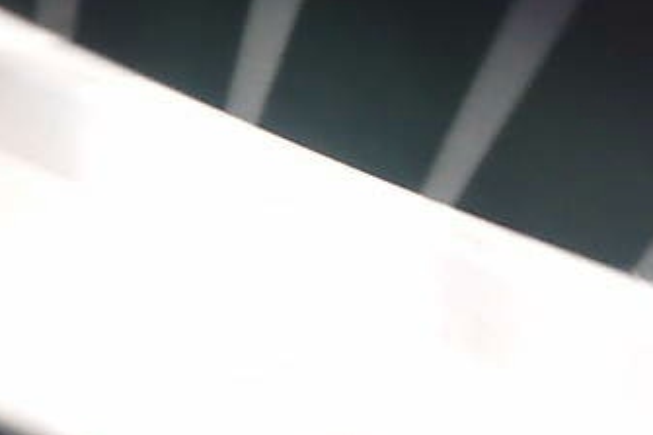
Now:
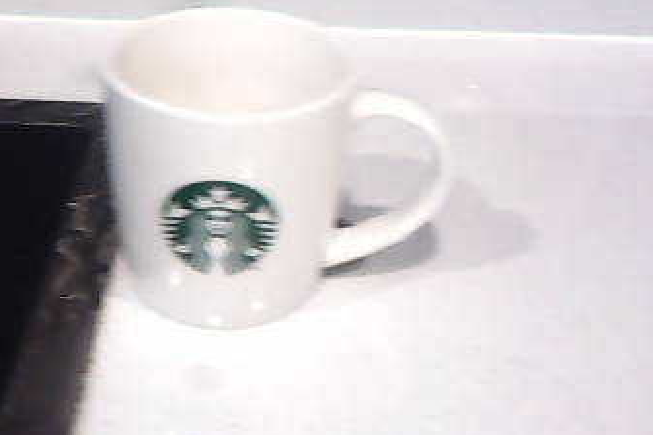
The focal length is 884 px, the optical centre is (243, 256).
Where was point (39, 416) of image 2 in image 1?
out of view
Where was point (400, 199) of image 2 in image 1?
out of view
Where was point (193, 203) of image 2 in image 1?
out of view
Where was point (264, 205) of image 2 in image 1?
out of view
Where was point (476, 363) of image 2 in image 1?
out of view
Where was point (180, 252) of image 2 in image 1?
out of view
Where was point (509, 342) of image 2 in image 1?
out of view
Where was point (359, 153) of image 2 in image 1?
out of view
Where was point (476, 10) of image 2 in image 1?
out of view
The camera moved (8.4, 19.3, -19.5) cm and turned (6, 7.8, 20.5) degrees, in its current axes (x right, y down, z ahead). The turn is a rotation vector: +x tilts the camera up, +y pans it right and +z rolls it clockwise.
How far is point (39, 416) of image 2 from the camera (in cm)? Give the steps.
Same point in image 1: out of view, so can't triangulate
Estimated depth ≈ 28.4 cm
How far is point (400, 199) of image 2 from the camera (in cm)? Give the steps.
Same point in image 1: out of view, so can't triangulate
Estimated depth ≈ 40.1 cm
